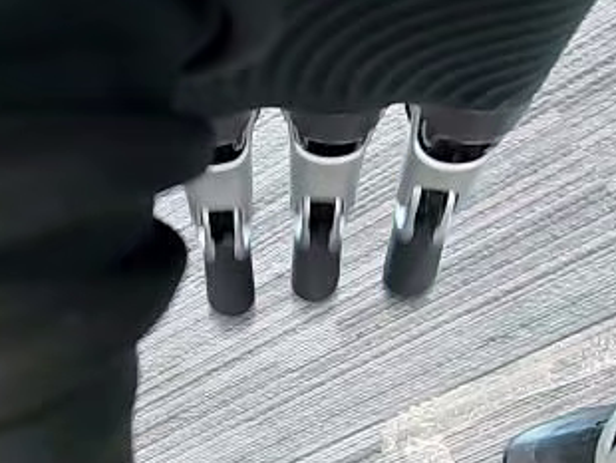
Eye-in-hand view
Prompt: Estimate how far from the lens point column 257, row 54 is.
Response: about 6.9 cm

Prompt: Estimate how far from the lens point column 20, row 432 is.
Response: about 5.4 cm

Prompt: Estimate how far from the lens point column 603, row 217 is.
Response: about 56.1 cm

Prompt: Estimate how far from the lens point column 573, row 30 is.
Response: about 8.7 cm

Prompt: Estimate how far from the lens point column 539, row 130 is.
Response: about 59.9 cm

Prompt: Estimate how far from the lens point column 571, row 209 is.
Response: about 57.0 cm

